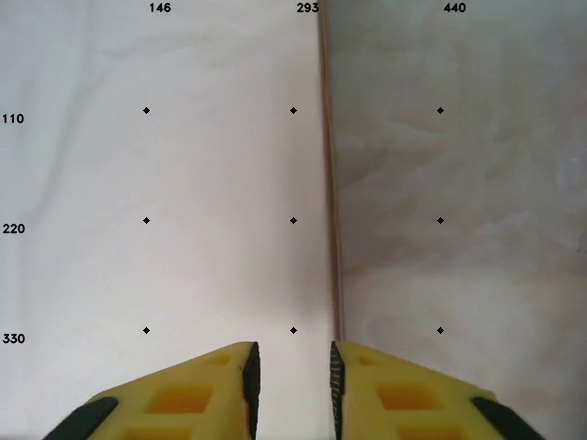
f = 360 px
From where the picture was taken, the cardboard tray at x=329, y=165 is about 6 inches away.
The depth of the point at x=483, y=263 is 6 inches.
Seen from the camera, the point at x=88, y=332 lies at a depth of 7 inches.
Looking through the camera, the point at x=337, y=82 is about 6 inches away.
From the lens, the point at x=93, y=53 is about 7 inches away.
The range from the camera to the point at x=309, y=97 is 6 inches.
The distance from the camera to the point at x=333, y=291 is 6 inches.
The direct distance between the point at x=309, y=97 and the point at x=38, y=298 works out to 6 inches.
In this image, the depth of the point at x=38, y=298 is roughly 7 inches.
